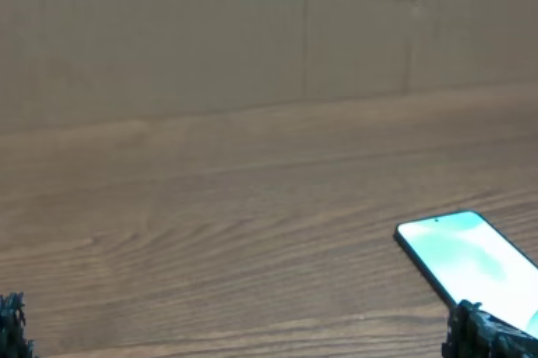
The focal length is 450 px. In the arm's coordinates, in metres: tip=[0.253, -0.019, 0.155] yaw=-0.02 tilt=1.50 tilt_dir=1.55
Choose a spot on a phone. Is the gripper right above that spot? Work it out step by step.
Phone: pixel (470, 261)
Spot straight below the gripper: below the image
Gap right in the image ≈ 0.162 m
Gap up in the image ≈ 0.186 m
Image right, in the arm's axes = (cos(yaw), sin(yaw)) = (cos(-0.02), sin(-0.02)) = (1.000, -0.020)
Image up, in the arm's axes = (-sin(yaw), cos(yaw)) = (0.020, 1.000)
Move = gap right · image right + gap up · image up = 0.162 · (1.000, -0.020) + 0.186 · (0.020, 1.000) = (0.166, 0.183) m
Target = tip + move = (0.253, -0.019) + (0.166, 0.183) = (0.419, 0.164) m
Distance to move = √(0.166² + 0.183²) = 0.247 m
Lined up (within 0.02 m)? 0.247 ≥ 0.02, so no
